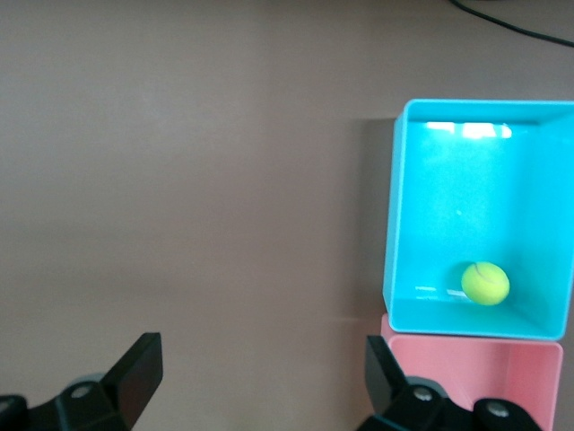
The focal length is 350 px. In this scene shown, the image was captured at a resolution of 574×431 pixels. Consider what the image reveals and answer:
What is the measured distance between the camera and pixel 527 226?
551 millimetres

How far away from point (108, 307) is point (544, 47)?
833mm

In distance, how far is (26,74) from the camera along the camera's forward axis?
0.573 meters

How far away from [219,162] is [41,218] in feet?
1.108

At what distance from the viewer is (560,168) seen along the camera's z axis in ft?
1.611

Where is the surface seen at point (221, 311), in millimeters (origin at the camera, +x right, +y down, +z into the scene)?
(-120, 166, 613)

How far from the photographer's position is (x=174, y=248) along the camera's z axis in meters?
0.601

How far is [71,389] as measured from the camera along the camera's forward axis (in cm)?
10.5

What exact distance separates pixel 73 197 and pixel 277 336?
0.432 m

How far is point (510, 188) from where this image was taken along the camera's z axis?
0.548m

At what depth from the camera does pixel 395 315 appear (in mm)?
530

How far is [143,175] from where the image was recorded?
585 millimetres

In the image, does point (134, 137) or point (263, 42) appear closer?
point (263, 42)

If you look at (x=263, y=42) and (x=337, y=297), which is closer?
(x=263, y=42)

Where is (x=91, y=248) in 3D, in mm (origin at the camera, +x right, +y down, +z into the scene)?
(-351, 56, 611)

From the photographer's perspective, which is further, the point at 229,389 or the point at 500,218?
the point at 229,389

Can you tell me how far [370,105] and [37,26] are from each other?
55.5 cm

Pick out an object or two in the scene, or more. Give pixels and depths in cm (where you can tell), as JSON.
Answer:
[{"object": "ball", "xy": [485, 283], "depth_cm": 53.2}, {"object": "tub", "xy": [399, 224]}]
